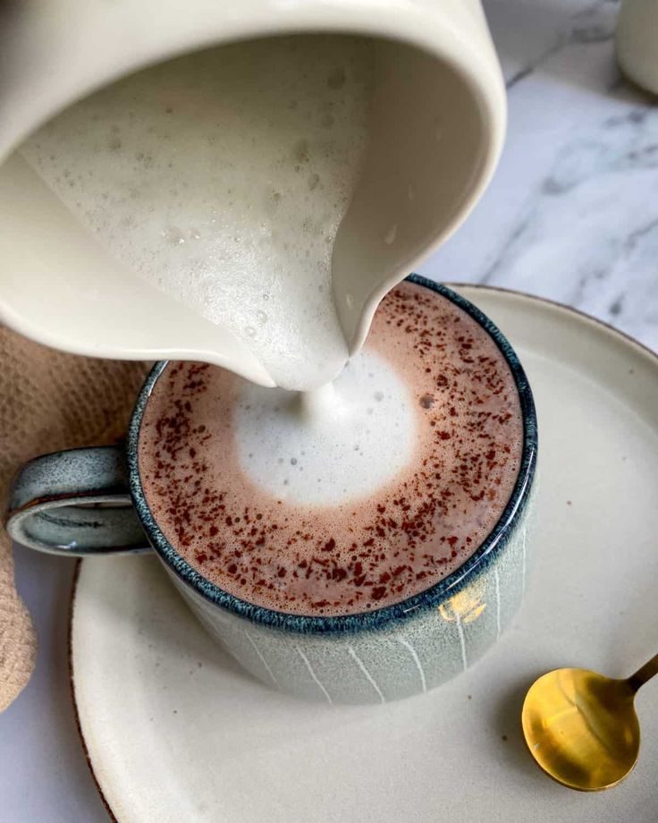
Query: Can you tell how far the mug handle at (76, 504) is from the camera?
[a] 30.0 cm
[b] 19.0 cm
[c] 12.1 cm
Result: a
Query: Would the spoon bowl be more than 10 cm from the camera in this shot?
[a] No
[b] Yes
Result: b
Query: What's the spatial distance between the blue glazed mug rim at (388, 611) and the hot chocolate in mug at (307, 633)?
[a] 1.8 cm
[b] 6.8 cm
[c] 3.5 cm
[d] 13.3 cm
Result: a
Query: Distance of the hot chocolate in mug from the lens?
[a] 25.1 cm
[b] 48.5 cm
Result: a
Query: What's the range from the camera to the blue glazed mug rim?
[a] 46.7 cm
[b] 24.9 cm
Result: b
Query: What is the depth value of the surface at (400, 502)?
[a] 13.2 cm
[b] 53.1 cm
[c] 26.5 cm
Result: c
Query: Order the surface at (5, 371) and the surface at (1, 250) by distance to the camera: which is closest?
[a] the surface at (5, 371)
[b] the surface at (1, 250)
Result: b
